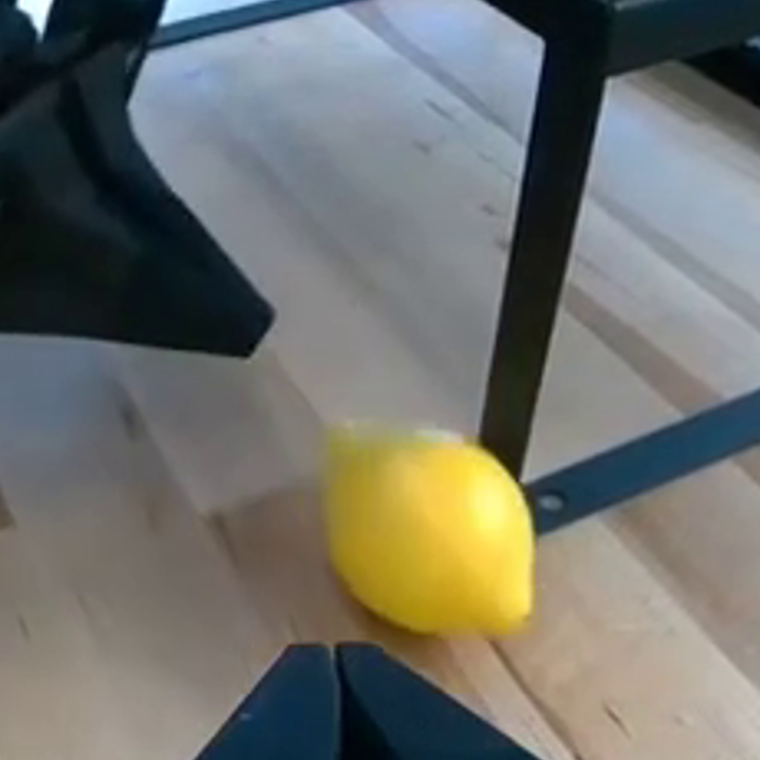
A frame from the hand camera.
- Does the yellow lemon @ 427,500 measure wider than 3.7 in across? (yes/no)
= No
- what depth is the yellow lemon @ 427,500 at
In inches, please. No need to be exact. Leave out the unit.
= 9
